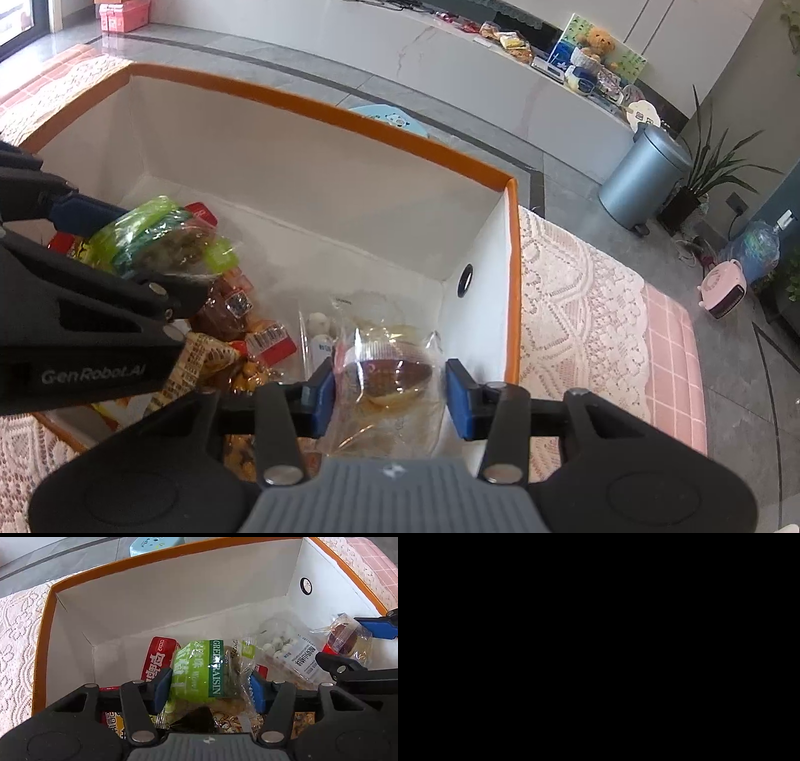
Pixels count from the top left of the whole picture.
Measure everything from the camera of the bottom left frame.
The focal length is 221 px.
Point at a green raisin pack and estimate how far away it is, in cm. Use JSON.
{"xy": [199, 671], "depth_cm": 12.9}
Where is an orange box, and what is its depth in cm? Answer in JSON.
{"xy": [178, 549], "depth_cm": 20.0}
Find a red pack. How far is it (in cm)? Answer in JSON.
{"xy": [158, 659], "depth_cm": 22.8}
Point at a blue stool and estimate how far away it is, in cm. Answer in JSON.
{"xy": [156, 541], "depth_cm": 87.1}
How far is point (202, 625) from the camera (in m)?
0.28
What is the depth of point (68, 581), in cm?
17.9
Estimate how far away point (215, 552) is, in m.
0.21
